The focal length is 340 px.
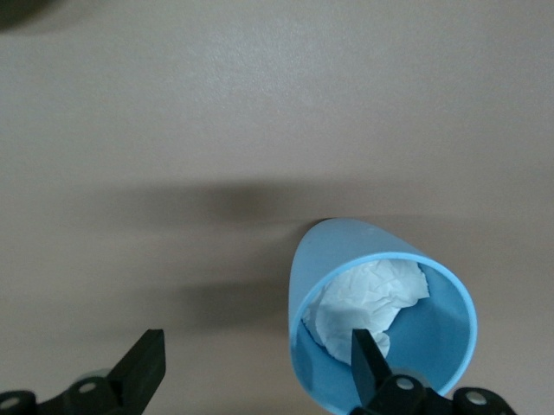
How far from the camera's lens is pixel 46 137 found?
0.691ft

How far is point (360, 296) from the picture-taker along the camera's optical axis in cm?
18.4

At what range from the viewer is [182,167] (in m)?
0.218

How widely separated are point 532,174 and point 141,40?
10.63 inches

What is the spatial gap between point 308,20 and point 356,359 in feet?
0.617

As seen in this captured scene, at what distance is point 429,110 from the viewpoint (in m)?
0.216

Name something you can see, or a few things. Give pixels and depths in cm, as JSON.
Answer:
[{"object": "crumpled white paper wad", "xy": [367, 298], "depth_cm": 18.4}]

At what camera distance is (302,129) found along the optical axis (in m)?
0.216

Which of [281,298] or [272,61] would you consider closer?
[272,61]

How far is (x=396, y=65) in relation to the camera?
0.685ft

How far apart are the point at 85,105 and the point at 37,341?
0.574 ft

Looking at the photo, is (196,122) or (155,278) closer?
(196,122)

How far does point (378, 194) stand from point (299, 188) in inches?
2.15

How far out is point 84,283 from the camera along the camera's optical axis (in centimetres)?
23.5

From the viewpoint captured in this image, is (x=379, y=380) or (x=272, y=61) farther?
(x=272, y=61)

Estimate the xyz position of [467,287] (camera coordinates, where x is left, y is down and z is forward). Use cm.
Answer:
(-13.9, 5.7, 24.7)

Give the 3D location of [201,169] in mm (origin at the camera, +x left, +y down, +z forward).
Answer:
(51, -28, 219)

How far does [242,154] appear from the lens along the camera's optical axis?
0.218 metres
